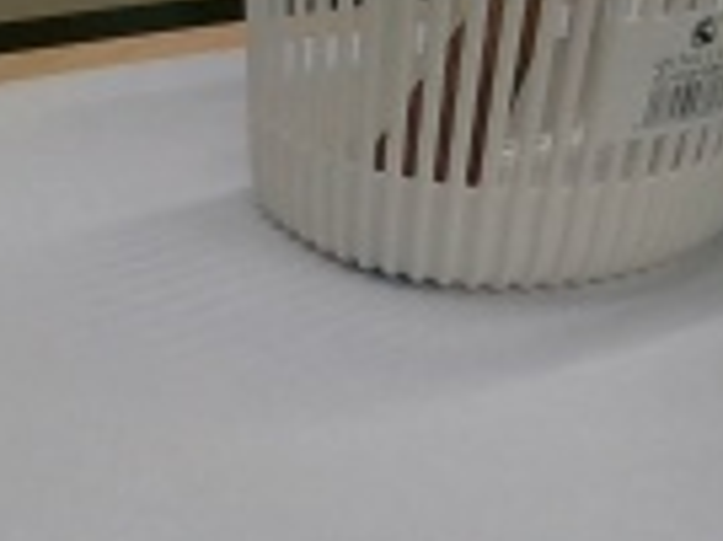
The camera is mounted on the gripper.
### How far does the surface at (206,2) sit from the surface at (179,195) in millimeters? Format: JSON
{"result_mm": 1336}

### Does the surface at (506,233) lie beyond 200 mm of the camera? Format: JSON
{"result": true}

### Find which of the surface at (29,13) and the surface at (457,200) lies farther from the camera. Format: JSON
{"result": "surface at (29,13)"}

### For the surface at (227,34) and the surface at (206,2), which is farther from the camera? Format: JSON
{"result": "surface at (206,2)"}

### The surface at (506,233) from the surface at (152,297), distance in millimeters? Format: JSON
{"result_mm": 91}

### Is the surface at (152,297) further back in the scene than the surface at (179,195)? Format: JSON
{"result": false}

